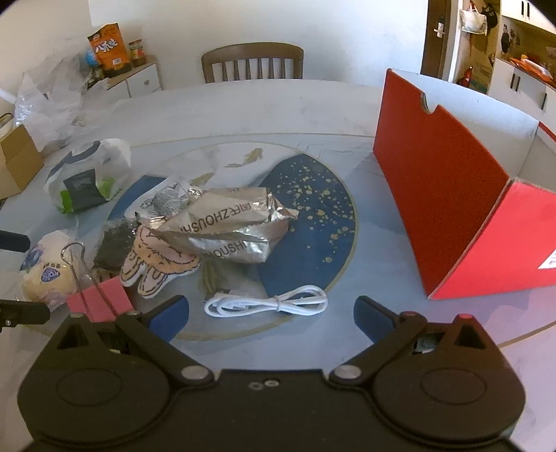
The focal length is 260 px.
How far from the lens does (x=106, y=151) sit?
203mm

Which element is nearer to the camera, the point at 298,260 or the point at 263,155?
the point at 298,260

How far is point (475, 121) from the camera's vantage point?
217mm

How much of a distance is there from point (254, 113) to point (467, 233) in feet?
1.090

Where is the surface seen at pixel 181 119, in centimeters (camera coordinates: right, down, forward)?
(-14.8, -18.9, 36.0)

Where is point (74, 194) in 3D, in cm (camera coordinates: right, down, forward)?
(-20.6, -4.6, 20.4)

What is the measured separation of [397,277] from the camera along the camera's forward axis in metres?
0.165

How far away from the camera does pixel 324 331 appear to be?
14.1 centimetres

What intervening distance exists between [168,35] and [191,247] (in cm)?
119.7

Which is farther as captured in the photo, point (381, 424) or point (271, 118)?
point (271, 118)

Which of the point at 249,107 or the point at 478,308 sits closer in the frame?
the point at 478,308

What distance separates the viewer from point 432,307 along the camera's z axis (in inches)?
5.76

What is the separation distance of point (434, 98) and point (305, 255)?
0.226 meters

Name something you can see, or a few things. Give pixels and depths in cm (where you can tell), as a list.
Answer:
- wooden chair (252, 63): 92.2 cm
- cardboard box (17, 163)
- crumpled silver foil bag (229, 223): 14.2 cm
- coiled white cable (268, 304)
- open red box (448, 209): 12.8 cm

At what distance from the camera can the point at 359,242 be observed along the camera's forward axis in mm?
187

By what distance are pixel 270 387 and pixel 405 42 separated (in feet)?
4.210

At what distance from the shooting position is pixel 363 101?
15.20 inches

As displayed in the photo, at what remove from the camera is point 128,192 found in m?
0.244
